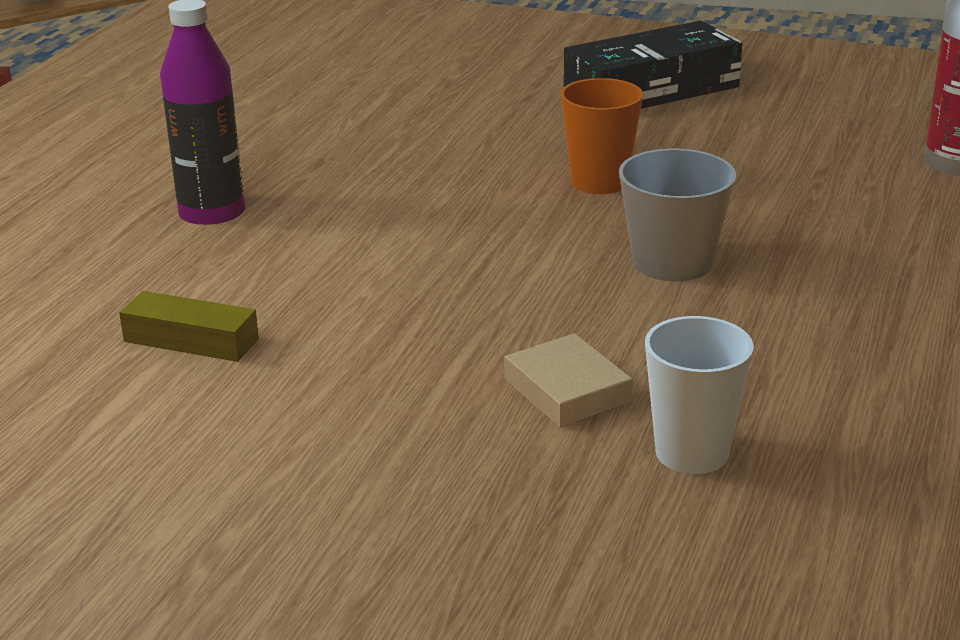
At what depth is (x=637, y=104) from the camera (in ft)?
4.31

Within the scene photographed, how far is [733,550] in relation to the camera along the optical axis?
0.92 meters

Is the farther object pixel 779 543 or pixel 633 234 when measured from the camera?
pixel 633 234

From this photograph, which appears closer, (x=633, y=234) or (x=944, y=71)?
(x=633, y=234)

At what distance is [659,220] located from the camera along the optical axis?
1177mm

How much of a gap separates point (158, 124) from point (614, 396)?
658 mm

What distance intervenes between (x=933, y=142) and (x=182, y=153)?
664 millimetres

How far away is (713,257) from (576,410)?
0.24m

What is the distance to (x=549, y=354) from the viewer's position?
3.549 feet

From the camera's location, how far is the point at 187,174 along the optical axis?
4.238ft

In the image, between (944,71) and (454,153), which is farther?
(454,153)

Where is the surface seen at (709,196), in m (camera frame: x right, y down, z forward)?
(0.175, -0.094, 1.164)

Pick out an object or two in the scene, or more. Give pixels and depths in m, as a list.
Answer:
- box [568,379]: 1.053 m
- bottle [200,120]: 1.265 m

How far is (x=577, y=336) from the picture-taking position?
1.10 m

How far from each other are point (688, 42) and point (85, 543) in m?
0.85

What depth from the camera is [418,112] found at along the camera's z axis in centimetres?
151.9

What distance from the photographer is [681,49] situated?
1518 millimetres

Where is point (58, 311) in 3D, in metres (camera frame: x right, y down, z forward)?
(-0.328, -0.007, 1.189)
